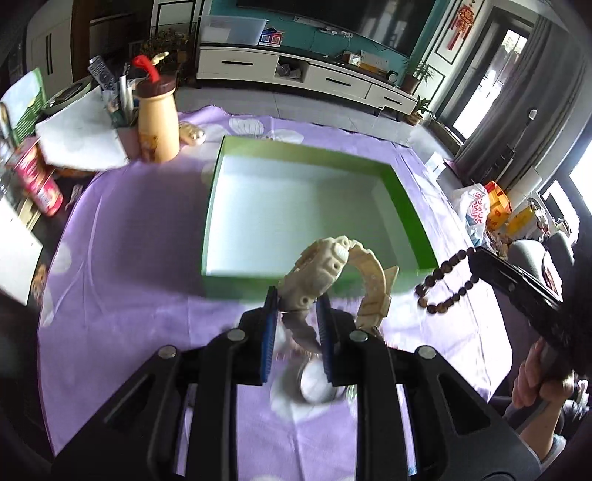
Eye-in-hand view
Of the two, pixel column 288, row 355 and pixel column 445, row 71, which is closest to the camera?
[a] pixel column 445, row 71
[b] pixel column 288, row 355
b
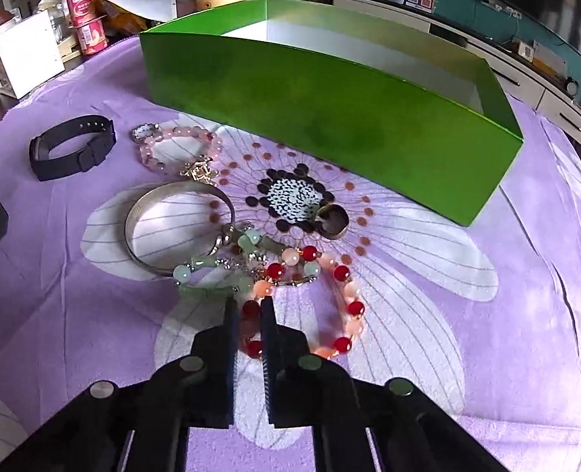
Of the two, pixel column 363, row 151 and pixel column 336, row 276, which is closest to the camera?
[a] pixel column 363, row 151
[b] pixel column 336, row 276
b
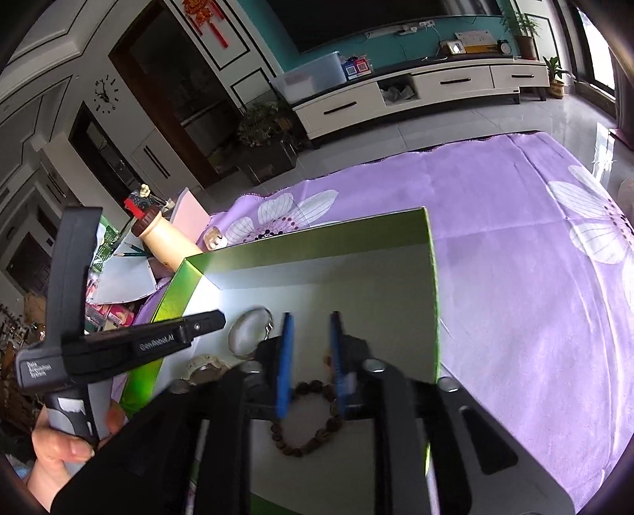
Of the two, pixel column 364, row 374 and pixel column 319, row 449, which is closest to the camera?
[a] pixel column 319, row 449
[b] pixel column 364, row 374
b
